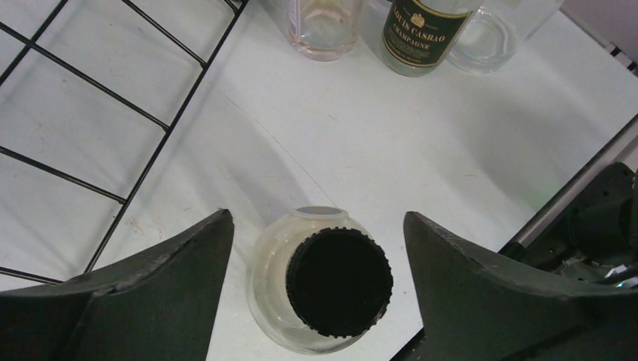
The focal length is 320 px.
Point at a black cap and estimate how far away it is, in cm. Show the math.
Pixel: (338, 272)
Endpoints: (339, 229), (339, 336)
Size in the image = 336 - 229 = 107 px
Actual size: about 2.7 cm
Distance from the camera = focal length * actual size / size in the image = 320 * 2.7 / 107 = 8.1 cm
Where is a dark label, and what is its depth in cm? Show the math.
Pixel: (421, 30)
Endpoints: (385, 26), (454, 41)
Size in the image = sqrt((454 - 385)^2 + (41 - 26)^2) = 71 px
Actual size: about 7.6 cm
Distance from the camera = focal length * actual size / size in the image = 320 * 7.6 / 71 = 34.3 cm
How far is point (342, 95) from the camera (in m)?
0.386
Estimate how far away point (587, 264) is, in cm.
33.1
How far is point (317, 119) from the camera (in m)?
0.374
